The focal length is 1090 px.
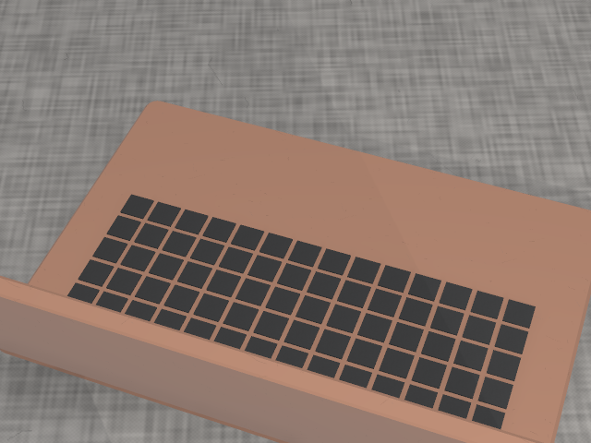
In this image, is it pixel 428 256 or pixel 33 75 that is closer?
pixel 428 256

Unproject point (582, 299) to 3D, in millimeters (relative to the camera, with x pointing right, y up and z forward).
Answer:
(169, -46, 644)

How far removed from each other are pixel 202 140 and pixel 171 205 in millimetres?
61

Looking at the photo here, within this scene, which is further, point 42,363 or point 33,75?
point 33,75

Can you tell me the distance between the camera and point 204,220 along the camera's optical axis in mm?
687

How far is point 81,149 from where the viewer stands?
0.747m

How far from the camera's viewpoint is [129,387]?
0.594m

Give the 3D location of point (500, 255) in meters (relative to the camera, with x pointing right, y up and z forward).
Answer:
(0.125, -0.021, 0.666)

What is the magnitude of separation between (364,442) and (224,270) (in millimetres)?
207

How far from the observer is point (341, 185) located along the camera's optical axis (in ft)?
2.317

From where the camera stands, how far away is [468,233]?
26.68 inches

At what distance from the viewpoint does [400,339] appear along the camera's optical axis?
0.626m

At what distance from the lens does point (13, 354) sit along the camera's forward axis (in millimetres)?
635

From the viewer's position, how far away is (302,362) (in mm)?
617

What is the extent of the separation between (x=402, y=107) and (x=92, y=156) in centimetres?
21.8

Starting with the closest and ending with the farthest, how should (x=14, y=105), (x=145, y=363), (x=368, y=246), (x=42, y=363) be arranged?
(x=145, y=363) → (x=42, y=363) → (x=368, y=246) → (x=14, y=105)

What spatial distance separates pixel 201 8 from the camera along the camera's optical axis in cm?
84.5

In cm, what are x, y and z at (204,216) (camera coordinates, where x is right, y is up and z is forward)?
(-5.7, 0.3, 68.9)

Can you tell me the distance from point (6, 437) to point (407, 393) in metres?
0.223

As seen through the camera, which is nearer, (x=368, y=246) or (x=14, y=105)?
(x=368, y=246)

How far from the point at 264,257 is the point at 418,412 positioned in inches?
11.35

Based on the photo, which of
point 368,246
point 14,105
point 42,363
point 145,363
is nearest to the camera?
point 145,363

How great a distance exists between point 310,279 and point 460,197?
0.381 feet
